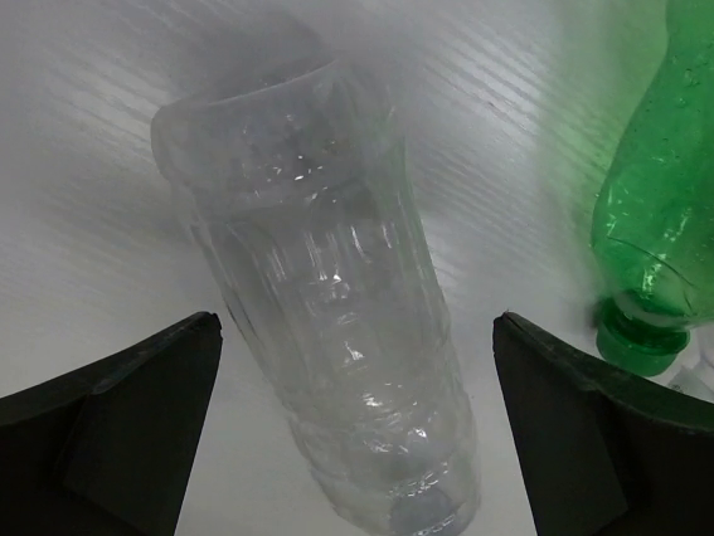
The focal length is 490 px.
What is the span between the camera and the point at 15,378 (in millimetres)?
192

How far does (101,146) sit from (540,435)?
0.150 metres

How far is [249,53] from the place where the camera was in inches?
5.76

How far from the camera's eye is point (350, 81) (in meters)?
0.152

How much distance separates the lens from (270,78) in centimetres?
15.0

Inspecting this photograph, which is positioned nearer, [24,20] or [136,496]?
[136,496]

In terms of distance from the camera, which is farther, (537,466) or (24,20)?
(24,20)

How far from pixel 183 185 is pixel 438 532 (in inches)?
8.23

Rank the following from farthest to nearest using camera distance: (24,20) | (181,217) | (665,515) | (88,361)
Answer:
(88,361)
(181,217)
(24,20)
(665,515)

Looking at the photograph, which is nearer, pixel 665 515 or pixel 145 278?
pixel 665 515

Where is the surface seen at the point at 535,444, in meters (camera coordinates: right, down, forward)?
(0.041, 0.041, 0.112)

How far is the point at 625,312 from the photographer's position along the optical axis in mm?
180

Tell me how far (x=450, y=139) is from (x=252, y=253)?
77mm

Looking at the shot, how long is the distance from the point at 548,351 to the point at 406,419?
0.115 m

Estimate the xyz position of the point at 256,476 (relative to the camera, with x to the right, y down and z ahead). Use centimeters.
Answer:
(-4.7, 9.7, 23.1)

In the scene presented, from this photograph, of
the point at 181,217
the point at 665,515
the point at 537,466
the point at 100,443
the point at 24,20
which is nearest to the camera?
the point at 665,515

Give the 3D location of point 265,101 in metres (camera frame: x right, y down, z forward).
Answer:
(-0.028, -0.050, 0.149)

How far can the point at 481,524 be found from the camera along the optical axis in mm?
268

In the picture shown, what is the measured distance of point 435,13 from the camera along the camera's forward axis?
14.6 centimetres

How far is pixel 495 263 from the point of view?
189 mm

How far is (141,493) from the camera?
101 mm

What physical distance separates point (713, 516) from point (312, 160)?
13.1 cm

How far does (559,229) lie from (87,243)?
6.68 inches
